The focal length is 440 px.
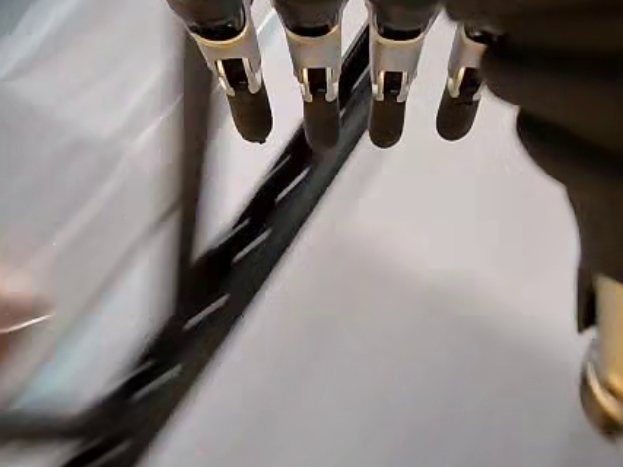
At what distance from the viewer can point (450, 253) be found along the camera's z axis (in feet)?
1.91

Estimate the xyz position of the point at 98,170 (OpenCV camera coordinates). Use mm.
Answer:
(-521, -159, 1136)

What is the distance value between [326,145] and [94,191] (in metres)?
1.03

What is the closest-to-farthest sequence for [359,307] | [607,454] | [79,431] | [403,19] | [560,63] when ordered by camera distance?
[560,63], [403,19], [79,431], [607,454], [359,307]

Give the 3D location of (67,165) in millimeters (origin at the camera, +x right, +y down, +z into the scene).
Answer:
(-618, -176, 1183)

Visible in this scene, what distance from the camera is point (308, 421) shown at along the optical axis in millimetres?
557

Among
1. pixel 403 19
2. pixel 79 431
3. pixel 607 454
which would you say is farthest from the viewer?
pixel 607 454

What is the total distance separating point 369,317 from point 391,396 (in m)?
0.10

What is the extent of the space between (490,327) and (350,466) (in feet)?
0.76

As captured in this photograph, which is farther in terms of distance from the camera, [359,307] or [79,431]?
[359,307]

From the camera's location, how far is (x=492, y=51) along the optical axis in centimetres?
8.0

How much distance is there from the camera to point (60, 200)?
113.8 centimetres

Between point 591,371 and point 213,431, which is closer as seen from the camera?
point 591,371

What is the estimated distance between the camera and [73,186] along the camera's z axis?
3.756 ft

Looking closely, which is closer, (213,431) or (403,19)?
(403,19)

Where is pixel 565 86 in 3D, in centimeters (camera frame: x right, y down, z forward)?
(5.0, -2.9, 8.1)

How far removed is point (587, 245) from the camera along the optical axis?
12.3 centimetres

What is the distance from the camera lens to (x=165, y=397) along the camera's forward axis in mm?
285

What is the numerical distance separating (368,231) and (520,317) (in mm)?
231

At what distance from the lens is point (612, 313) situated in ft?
0.49

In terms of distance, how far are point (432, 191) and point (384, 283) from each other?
0.15 metres

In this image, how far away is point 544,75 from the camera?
8.2 centimetres

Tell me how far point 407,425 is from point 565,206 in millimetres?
341
